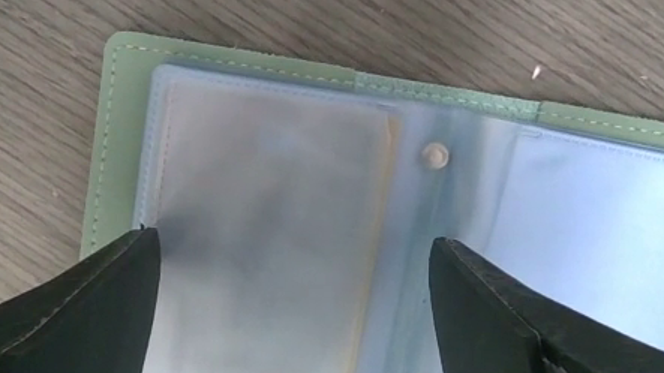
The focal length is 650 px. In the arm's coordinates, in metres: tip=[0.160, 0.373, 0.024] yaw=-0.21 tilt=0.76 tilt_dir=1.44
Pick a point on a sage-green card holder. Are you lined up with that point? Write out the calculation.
Sage-green card holder: pixel (299, 165)
Where the gripper would land if lowered straight down: (290, 245)
Gap right in the picture ≈ 0.002 m
Gap up in the picture ≈ 0.019 m
Picture right, in the arm's axes = (cos(yaw), sin(yaw)) = (cos(-0.21), sin(-0.21)) = (0.978, -0.208)
Picture up, in the arm's axes = (-sin(yaw), cos(yaw)) = (0.208, 0.978)
Move = gap right × picture right + gap up × picture up = 0.002 × (0.978, -0.208) + 0.019 × (0.208, 0.978) = (0.006, 0.018) m
Goal = tip + move = (0.160, 0.373) + (0.006, 0.018) = (0.166, 0.391) m
Length of the move = √(0.006² + 0.018²) = 0.019 m
Lined up (within 0.02 m)? 0.019 < 0.02, so yes
